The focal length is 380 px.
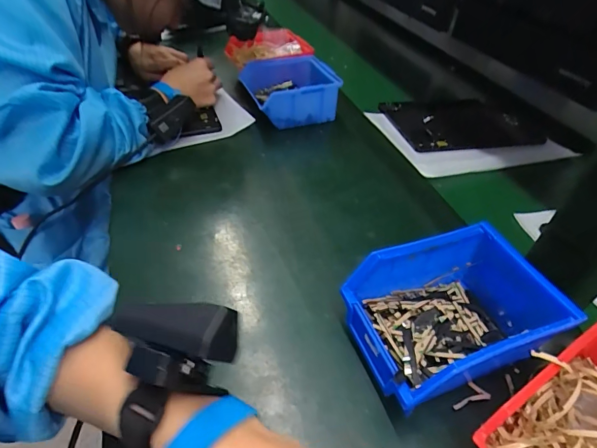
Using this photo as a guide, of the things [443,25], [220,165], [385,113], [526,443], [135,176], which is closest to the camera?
[526,443]

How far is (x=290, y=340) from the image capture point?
32.5 centimetres

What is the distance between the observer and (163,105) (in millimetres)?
542

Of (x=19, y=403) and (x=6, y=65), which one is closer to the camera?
(x=19, y=403)

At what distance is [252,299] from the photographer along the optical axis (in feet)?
1.151

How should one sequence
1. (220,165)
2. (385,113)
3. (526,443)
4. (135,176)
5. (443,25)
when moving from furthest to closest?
(443,25) > (385,113) > (220,165) > (135,176) > (526,443)

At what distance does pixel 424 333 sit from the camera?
0.310m

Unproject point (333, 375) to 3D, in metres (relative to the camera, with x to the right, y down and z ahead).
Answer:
(0.028, 0.121, 0.304)

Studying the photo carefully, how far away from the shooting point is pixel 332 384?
0.298 meters

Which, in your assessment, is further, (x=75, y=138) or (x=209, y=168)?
(x=209, y=168)

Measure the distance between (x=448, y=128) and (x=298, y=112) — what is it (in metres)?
0.271

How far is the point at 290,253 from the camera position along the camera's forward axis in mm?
395

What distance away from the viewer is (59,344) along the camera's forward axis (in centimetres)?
22.1

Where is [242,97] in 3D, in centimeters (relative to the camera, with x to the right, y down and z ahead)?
(-9.0, -20.5, 61.3)

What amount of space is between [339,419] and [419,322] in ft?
0.337

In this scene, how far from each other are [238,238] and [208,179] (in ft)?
0.446

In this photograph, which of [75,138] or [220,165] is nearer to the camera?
[75,138]

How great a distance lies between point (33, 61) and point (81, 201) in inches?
8.46

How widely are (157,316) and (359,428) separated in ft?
0.547

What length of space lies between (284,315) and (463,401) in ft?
0.517

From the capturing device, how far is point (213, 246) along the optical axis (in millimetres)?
401

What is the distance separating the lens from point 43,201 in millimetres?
532

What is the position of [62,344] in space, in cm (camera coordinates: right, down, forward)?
(-13.8, 7.0, 22.1)
